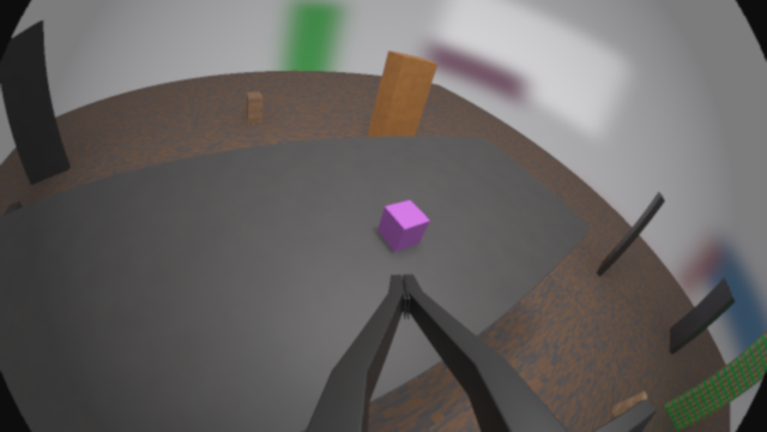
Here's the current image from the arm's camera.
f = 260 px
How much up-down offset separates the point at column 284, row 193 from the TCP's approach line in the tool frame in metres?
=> Up 0.039m
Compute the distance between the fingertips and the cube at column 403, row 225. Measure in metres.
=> 0.244m
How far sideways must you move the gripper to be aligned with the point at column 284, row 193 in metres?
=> Left 0.196m
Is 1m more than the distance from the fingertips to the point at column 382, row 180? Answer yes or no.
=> Yes
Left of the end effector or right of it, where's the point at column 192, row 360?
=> Left
